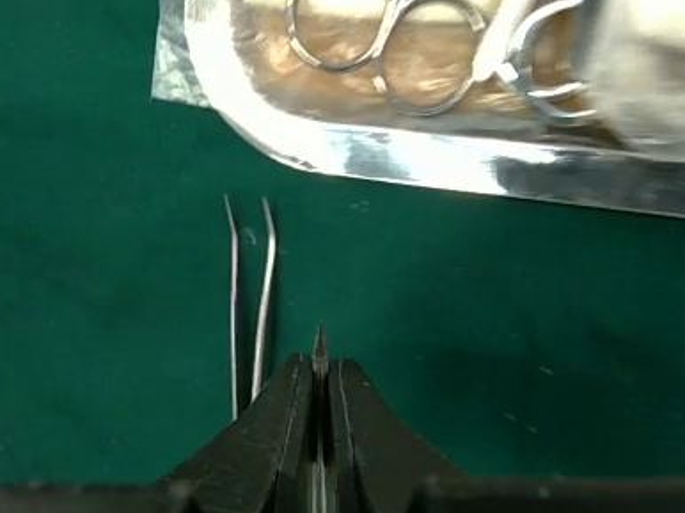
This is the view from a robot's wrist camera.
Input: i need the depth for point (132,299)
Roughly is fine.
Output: 21 cm.
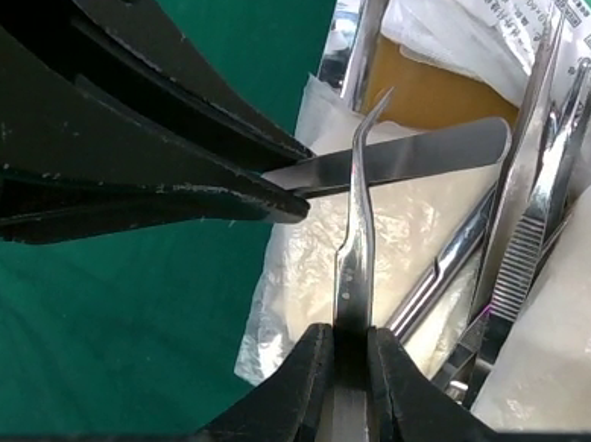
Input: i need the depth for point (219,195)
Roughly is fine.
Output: 15 cm.
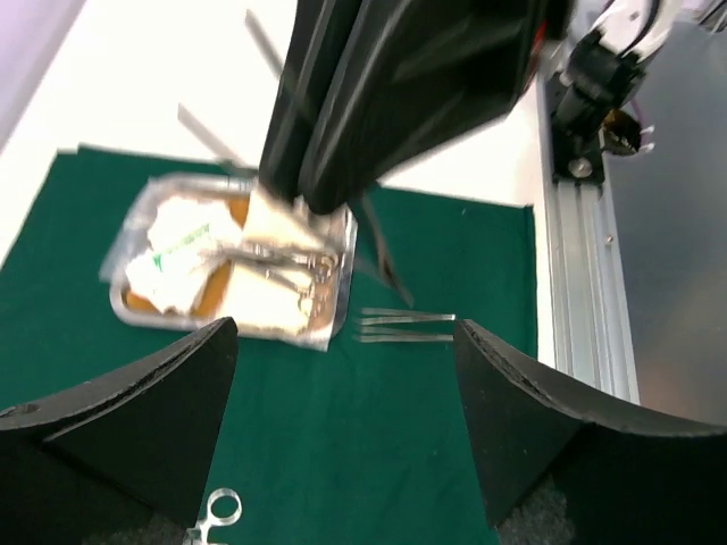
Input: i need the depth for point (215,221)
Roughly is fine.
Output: 51 cm.
